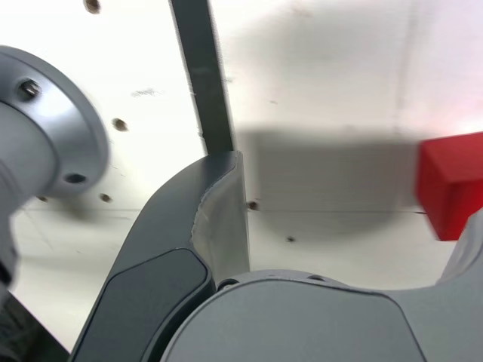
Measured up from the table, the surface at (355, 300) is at 4.9 in.
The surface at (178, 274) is 4.7 in above the table.
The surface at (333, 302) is 5.0 in above the table.
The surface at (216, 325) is 5.2 in above the table.
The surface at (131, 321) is 5.1 in above the table.
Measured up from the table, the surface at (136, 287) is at 4.8 in.
